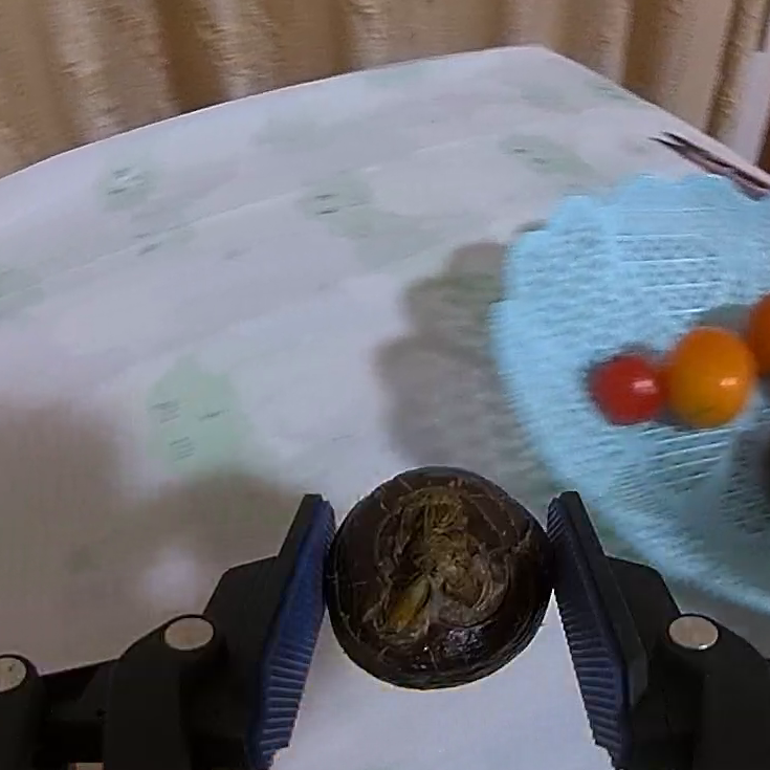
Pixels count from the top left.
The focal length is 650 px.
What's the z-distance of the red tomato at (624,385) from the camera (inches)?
It's roughly 9.4 in from the lens.
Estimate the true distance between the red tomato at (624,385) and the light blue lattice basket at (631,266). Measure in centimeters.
roughly 7.0 cm
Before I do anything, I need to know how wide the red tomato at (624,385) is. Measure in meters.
Probably around 0.028 m.
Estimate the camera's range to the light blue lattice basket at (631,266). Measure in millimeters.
Somewhere near 283 mm.
